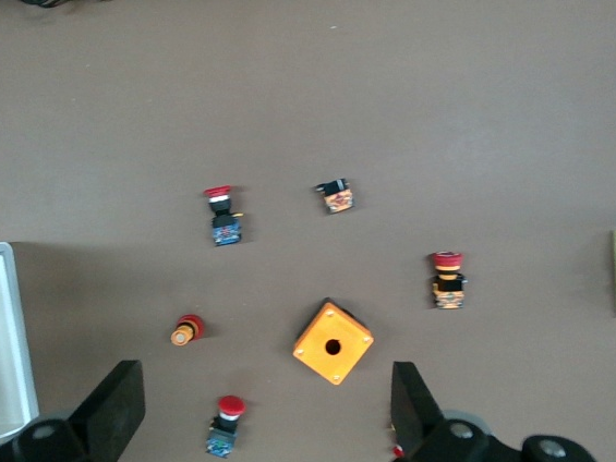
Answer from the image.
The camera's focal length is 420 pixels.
How far off is the surface at column 592, row 148 from the red-capped push button at column 226, row 422?
[A] 43.9 inches
[B] 25.0 inches
[C] 135.7 inches
[D] 77.2 inches
[B] 25.0 inches
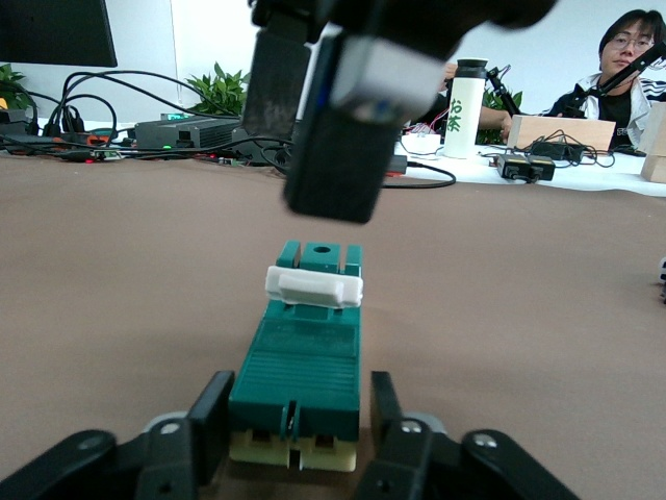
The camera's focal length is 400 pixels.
How far off is the surface at column 86, row 38 from the switch at column 302, row 375?
[A] 34.2 inches
[B] 17.4 inches
[C] 8.8 inches
[A] 34.2 inches
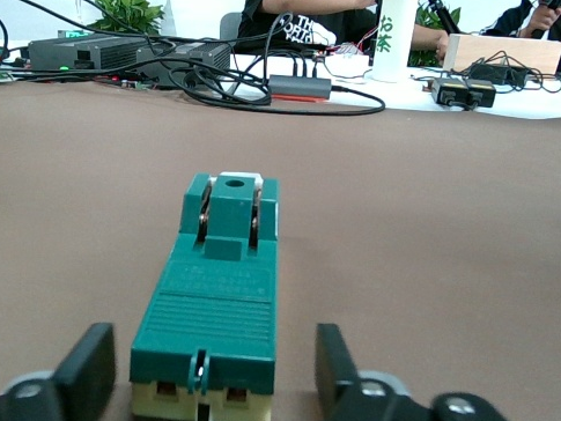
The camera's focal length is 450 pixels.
How far off is the switch at column 214, row 309 from the surface at column 357, row 23?
[A] 75.5 inches
[B] 305.9 inches
[C] 615.8 inches
[D] 152.0 inches
[A] 75.5 inches
